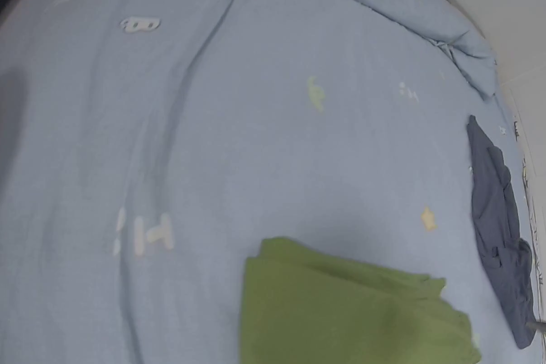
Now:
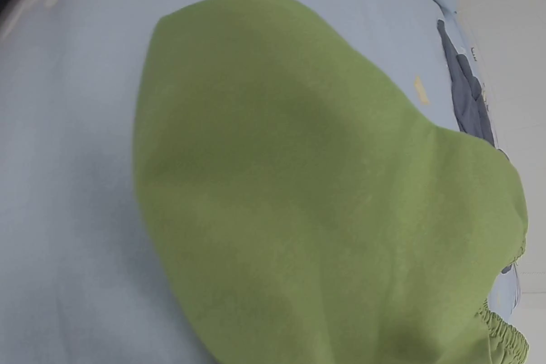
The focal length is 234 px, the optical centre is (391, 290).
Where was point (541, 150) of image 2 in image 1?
out of view
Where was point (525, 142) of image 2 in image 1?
out of view
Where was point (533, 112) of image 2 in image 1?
out of view
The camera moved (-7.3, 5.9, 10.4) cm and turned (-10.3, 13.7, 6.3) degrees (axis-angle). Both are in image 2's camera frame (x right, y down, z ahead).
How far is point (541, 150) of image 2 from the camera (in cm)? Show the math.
In image 1: out of view, so can't triangulate
Estimated depth ≈ 65.9 cm
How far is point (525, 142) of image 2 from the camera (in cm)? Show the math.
In image 1: out of view, so can't triangulate
Estimated depth ≈ 67.9 cm
